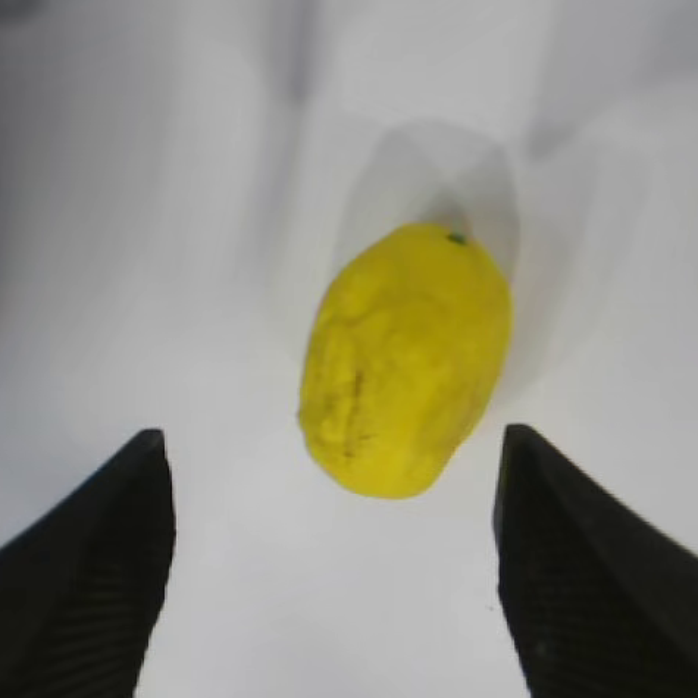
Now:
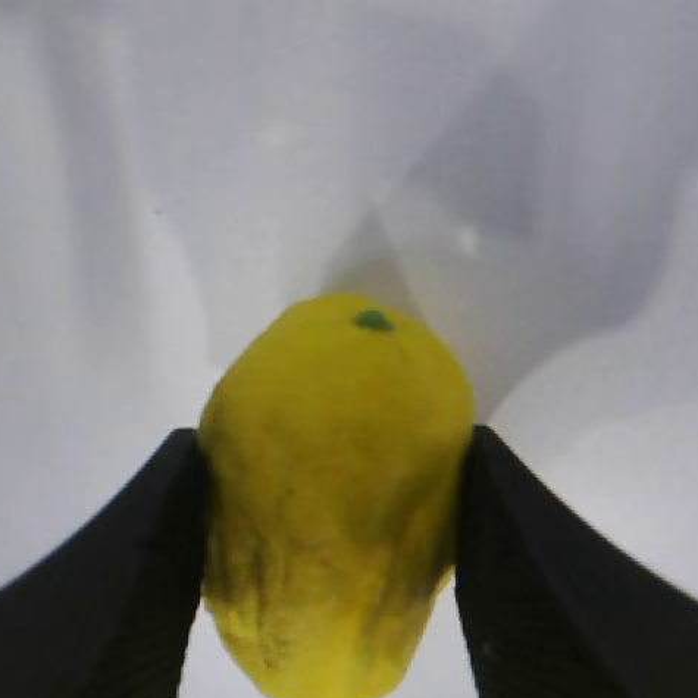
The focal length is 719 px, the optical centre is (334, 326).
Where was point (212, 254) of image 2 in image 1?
[345, 196]
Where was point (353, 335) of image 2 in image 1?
[444, 244]
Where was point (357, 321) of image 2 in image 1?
[448, 237]
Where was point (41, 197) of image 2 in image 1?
[233, 138]
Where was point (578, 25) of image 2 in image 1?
[622, 80]
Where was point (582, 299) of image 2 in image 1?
[596, 262]
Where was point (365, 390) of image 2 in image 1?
[451, 276]
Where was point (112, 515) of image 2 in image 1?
on the gripper
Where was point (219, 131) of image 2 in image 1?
[370, 112]
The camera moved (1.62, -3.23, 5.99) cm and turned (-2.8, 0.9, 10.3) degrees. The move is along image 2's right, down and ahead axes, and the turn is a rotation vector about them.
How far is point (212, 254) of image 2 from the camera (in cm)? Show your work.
Same point in image 1: (345, 196)
Lens distortion: small
Without the rotation = (345, 196) rotated by (2.8, -0.9, -10.3) degrees = (307, 161)
Parallax in x = 307 - 212 = 95 px
Pixels from centre = 307 - 334 = -27 px
Depth = (focal length × move right - pixels from centre × move ahead) / parallax = (719 × 1.62 - (-27) × 5.99) / 95 = (1164.78 - (-161.73)) / 95 = 1326.51 / 95 = 14.0 cm
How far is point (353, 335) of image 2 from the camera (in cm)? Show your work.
Same point in image 1: (444, 244)
Lens distortion: small
Without the rotation = (444, 244) rotated by (2.8, -0.9, -10.3) degrees = (414, 191)
Parallax in y = 191 - 335 = -144 px
Pixels from centre = 191 - 326 = -135 px
Depth = (focal length × move down - pixels from centre × move ahead) / parallax = (719 × (-3.23) - (-135) × 5.99) / (-144) = (-2322.37 - (-808.65)) / (-144) = -1513.72 / (-144) = 10.5 cm
